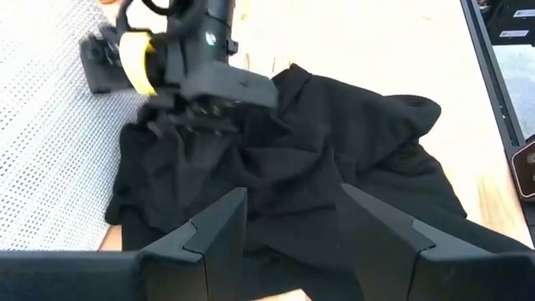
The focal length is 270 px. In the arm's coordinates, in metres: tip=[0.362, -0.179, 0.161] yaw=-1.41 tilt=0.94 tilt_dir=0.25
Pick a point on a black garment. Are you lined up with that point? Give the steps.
Black garment: pixel (340, 133)
Going straight down, the gripper lands at: (303, 272)
Error right in the image ≈ 0.046 m
Error up in the image ≈ 0.120 m
Image right, in the arm's axes = (cos(yaw), sin(yaw)) = (cos(-1.41), sin(-1.41)) = (0.160, -0.987)
Image up, in the arm's axes = (-sin(yaw), cos(yaw)) = (0.987, 0.160)
Move = error right × image right + error up × image up = 0.046 × (0.160, -0.987) + 0.120 × (0.987, 0.160) = (0.126, -0.026) m
New position = tip + move = (0.362, -0.179) + (0.126, -0.026) = (0.488, -0.205) m
Length of the move = √(0.126² + (-0.026)²) = 0.129 m
Lined up (within 0.02 m)? 0.129 ≥ 0.02, so no
